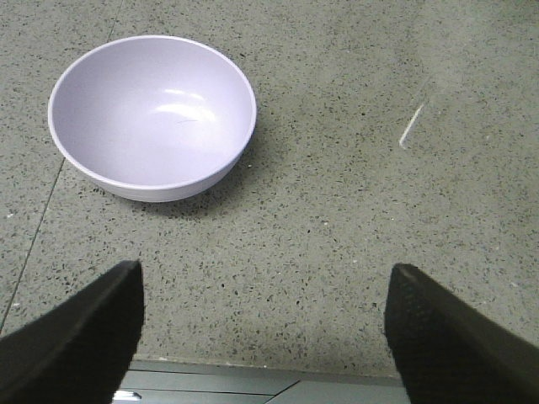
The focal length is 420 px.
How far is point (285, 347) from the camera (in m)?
0.264
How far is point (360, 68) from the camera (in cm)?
40.8
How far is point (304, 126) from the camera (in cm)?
36.0
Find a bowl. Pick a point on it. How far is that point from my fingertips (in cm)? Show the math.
Where the fingertips would meet: pixel (268, 293), depth ≈ 12.0 cm
Bowl: pixel (152, 114), depth ≈ 32.6 cm
Forward = object depth - fingertip depth = 32.6 - 12.0 = 20.6 cm
Right of the fingertips ≈ -9.0 cm
Down from the fingertips ≈ -8.9 cm
Distance = sqrt(forward^2 + right^2 + down^2) = sqrt(20.6^2 + (-9.0)^2 + (-8.9)^2) = 24.2 cm
